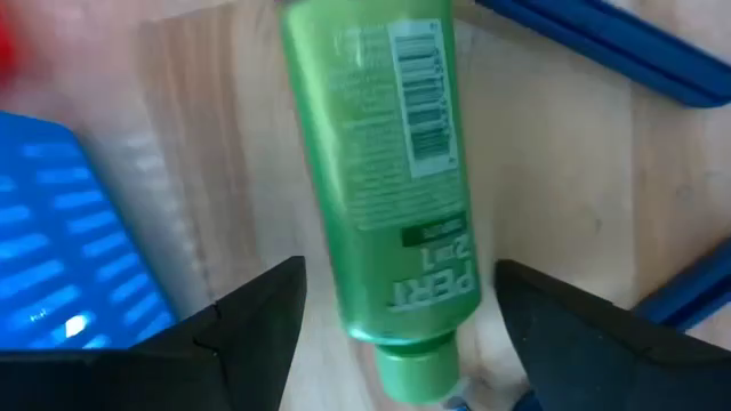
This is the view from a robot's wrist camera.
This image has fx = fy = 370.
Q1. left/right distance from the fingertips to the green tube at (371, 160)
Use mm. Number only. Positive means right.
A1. -9

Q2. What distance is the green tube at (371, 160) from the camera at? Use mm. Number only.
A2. 81

